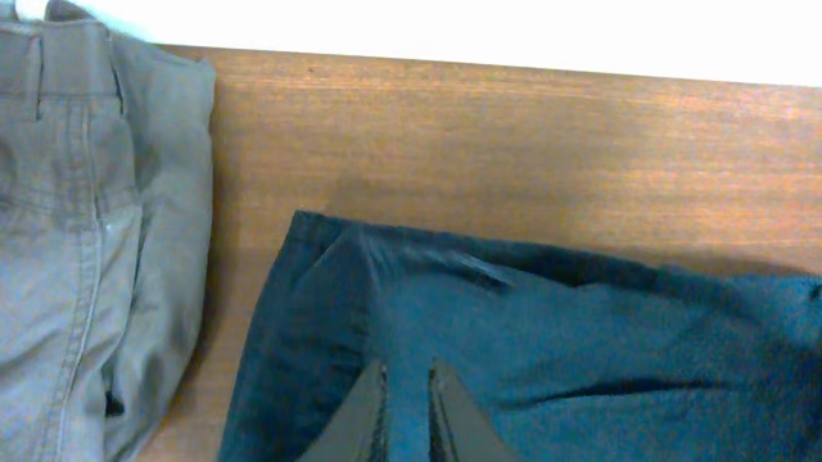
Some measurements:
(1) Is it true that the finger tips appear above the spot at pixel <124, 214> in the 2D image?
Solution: no
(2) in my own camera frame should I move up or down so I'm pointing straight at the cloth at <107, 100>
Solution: up
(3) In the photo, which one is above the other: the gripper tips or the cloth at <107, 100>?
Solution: the cloth at <107, 100>
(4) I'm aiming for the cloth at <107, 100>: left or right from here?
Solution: left
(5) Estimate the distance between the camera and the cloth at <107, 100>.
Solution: 23.1 cm
